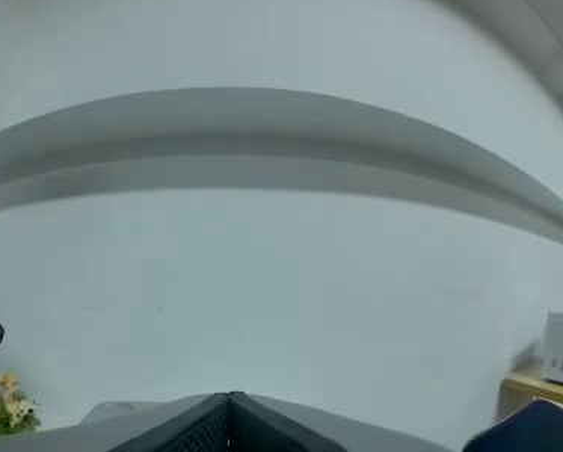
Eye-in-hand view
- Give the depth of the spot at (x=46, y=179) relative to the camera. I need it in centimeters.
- Close to 44 cm.
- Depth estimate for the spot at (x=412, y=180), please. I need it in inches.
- Roughly 27 in.
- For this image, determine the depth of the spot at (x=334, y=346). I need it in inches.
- That's 20 in.
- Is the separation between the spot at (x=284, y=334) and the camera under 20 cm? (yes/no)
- No
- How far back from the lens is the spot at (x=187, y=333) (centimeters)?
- Estimated at 43 cm.
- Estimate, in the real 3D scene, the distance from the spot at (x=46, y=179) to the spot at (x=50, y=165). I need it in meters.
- Straight line: 0.04 m.
